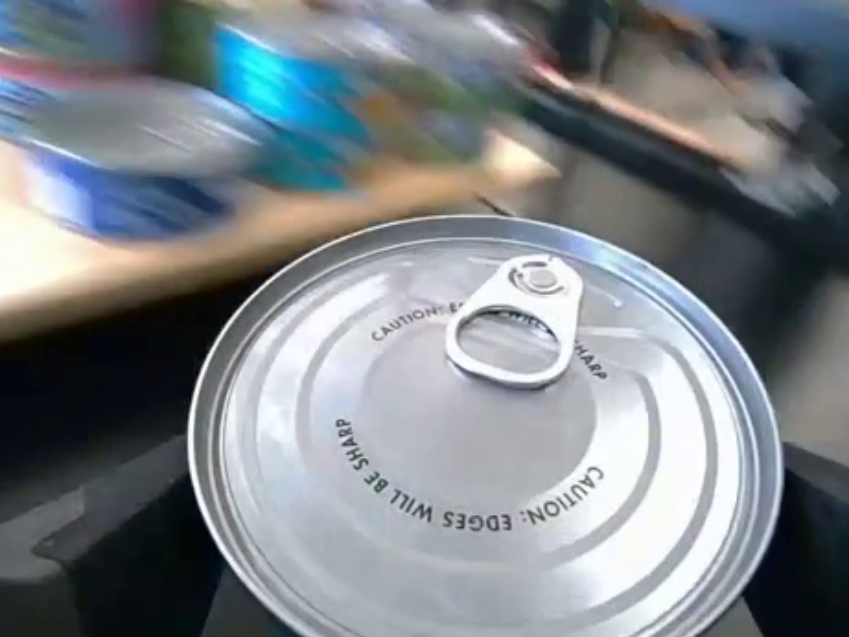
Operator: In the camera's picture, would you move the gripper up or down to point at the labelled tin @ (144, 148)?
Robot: Up.
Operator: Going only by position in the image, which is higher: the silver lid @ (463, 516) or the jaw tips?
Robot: The jaw tips.
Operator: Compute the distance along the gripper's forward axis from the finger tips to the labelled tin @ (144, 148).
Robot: 4.9 inches.
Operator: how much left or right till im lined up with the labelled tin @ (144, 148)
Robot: 4.2 inches to the left.
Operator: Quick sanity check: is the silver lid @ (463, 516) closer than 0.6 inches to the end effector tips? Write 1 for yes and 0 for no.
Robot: 0
